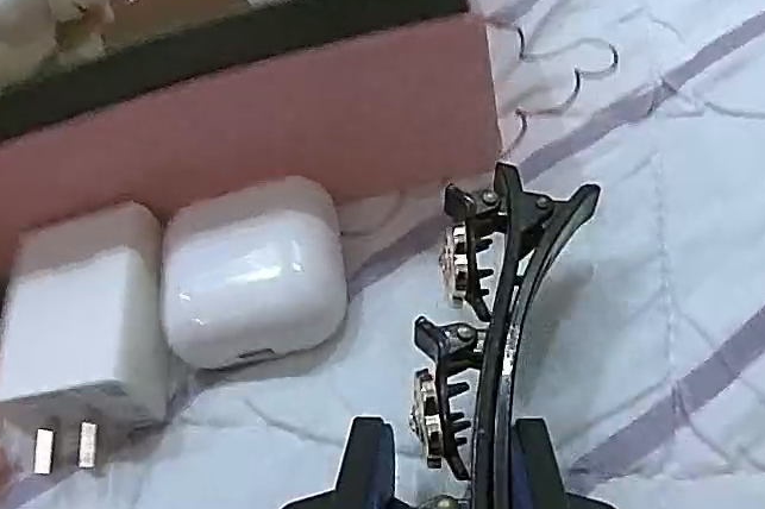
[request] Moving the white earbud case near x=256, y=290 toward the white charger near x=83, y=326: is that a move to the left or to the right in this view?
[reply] left
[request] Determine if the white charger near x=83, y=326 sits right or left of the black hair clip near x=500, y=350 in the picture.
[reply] left
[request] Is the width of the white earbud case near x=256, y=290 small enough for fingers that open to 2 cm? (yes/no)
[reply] no
